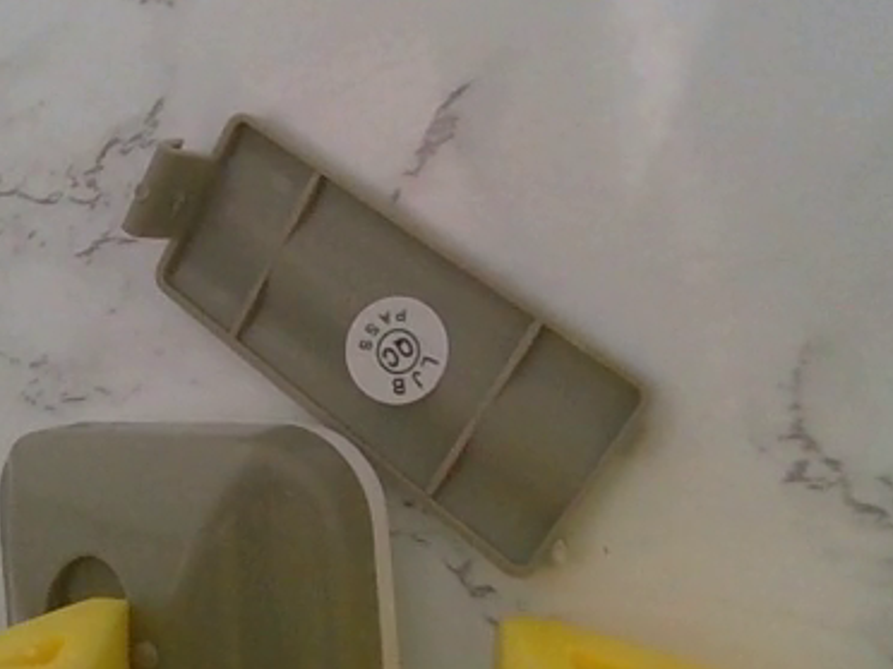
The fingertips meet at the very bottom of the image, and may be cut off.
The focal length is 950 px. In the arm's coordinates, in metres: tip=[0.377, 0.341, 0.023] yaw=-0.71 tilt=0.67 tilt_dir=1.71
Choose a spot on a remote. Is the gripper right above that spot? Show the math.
Remote: at (248, 600)
Where the gripper would land: (322, 662)
Offset right in the picture ≈ -0.003 m
Offset up in the picture ≈ 0.008 m
Picture right, in the arm's axes = (cos(yaw), sin(yaw)) = (cos(-0.71), sin(-0.71)) = (0.758, -0.652)
Picture up, in the arm's axes = (-sin(yaw), cos(yaw)) = (0.652, 0.758)
Move = offset right × picture right + offset up × picture up = -0.003 × (0.758, -0.652) + 0.008 × (0.652, 0.758) = (0.003, 0.008) m
New position = tip + move = (0.377, 0.341) + (0.003, 0.008) = (0.380, 0.349) m
Distance to move = √(0.003² + 0.008²) = 0.009 m
Lined up (within 0.02 m)? 0.009 < 0.02, so yes
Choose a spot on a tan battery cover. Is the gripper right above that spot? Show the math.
Tan battery cover: at (390, 344)
Where the gripper would land: (322, 662)
Offset right in the picture ≈ 0.002 m
Offset up in the picture ≈ 0.031 m
Picture right, in the arm's axes = (cos(yaw), sin(yaw)) = (cos(-0.71), sin(-0.71)) = (0.758, -0.652)
Picture up, in the arm's axes = (-sin(yaw), cos(yaw)) = (0.652, 0.758)
Move = offset right × picture right + offset up × picture up = 0.002 × (0.758, -0.652) + 0.031 × (0.652, 0.758) = (0.022, 0.022) m
New position = tip + move = (0.377, 0.341) + (0.022, 0.022) = (0.399, 0.363) m
Distance to move = √(0.022² + 0.022²) = 0.031 m
Lined up (within 0.02 m)? 0.031 ≥ 0.02, so no
